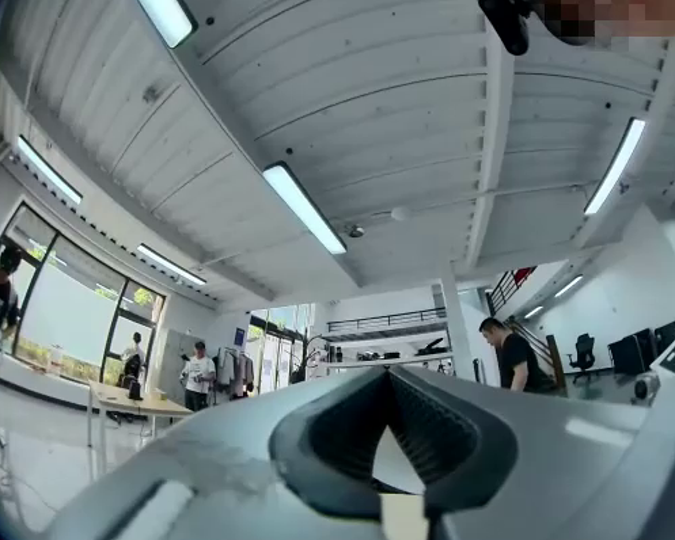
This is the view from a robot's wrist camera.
The camera sees point (x=230, y=129) at a depth of 105cm.
Point (x=247, y=281) is at a depth of 308cm.
The distance between the camera and point (x=545, y=151) comes out to 97cm.
Point (x=258, y=263) and point (x=247, y=281) sit about 52cm from each other.
Of the two, point (x=495, y=167) and point (x=258, y=263), the one nearest the camera is point (x=495, y=167).
Point (x=524, y=253) is at a depth of 209cm.
In camera coordinates, point (x=198, y=231) has a depth of 218cm.
